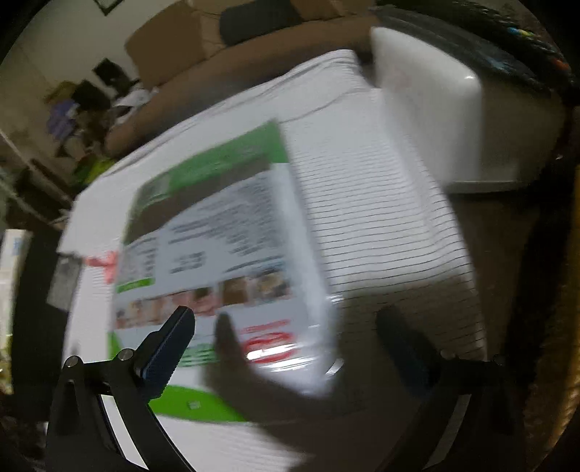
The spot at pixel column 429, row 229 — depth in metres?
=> 0.122 m
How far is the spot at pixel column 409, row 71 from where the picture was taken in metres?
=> 0.100 m
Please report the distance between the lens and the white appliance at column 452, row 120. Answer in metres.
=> 0.078 m
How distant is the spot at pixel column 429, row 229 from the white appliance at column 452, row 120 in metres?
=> 0.070 m
